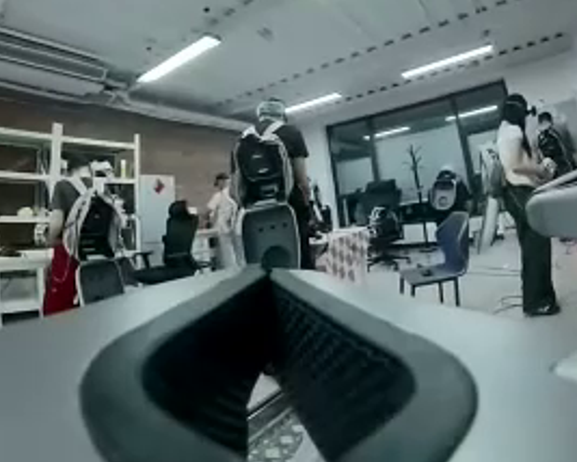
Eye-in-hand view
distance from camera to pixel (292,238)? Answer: about 1.81 meters
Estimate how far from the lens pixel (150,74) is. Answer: about 3.03 meters
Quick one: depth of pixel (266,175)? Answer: about 1.84 meters
